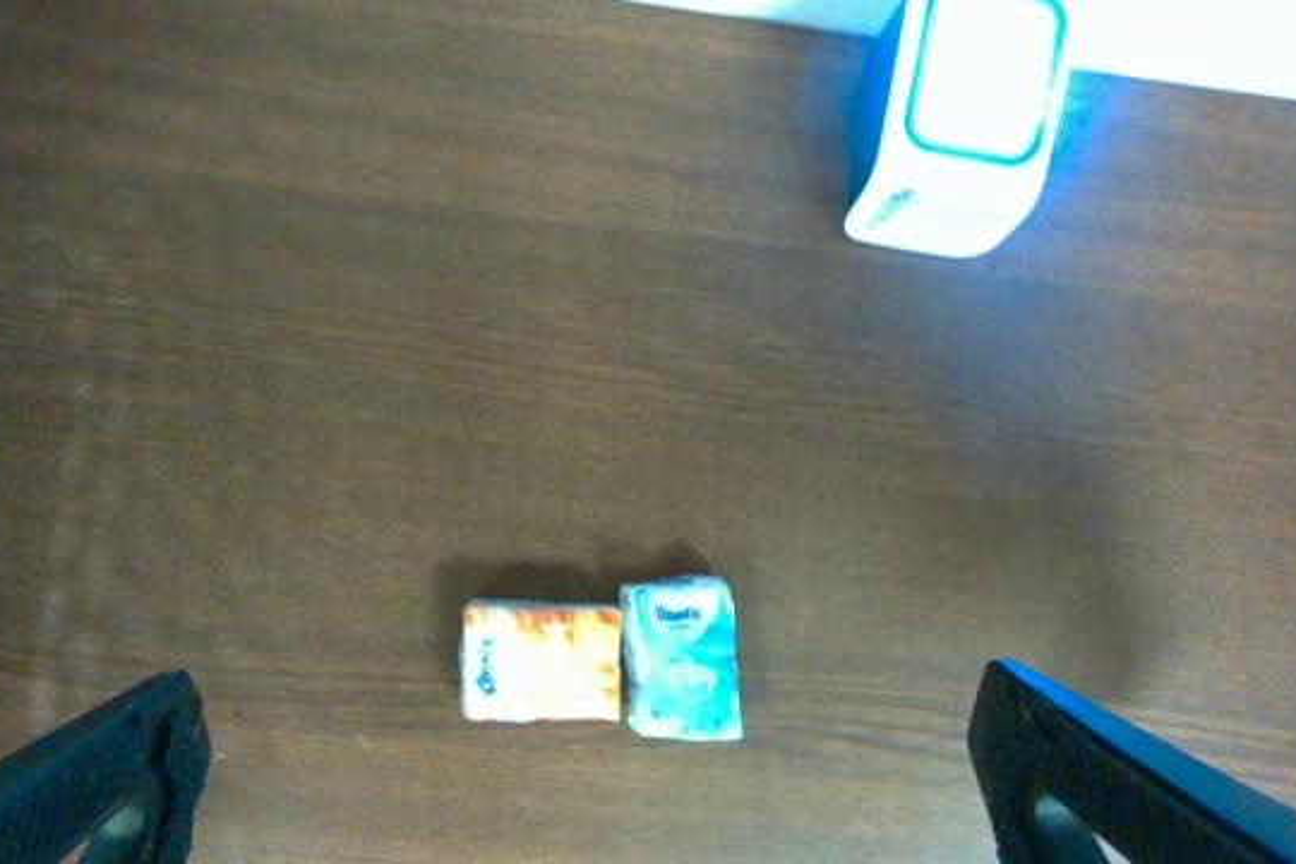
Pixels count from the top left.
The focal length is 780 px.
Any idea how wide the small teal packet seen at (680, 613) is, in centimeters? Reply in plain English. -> The span of the small teal packet seen at (680, 613) from edge to edge is 5.1 centimeters.
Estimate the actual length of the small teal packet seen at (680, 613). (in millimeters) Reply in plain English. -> The actual length of the small teal packet seen at (680, 613) is close to 73 millimeters.
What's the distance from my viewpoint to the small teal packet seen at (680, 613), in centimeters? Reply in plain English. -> From the lens, the small teal packet seen at (680, 613) is about 37.0 centimeters away.
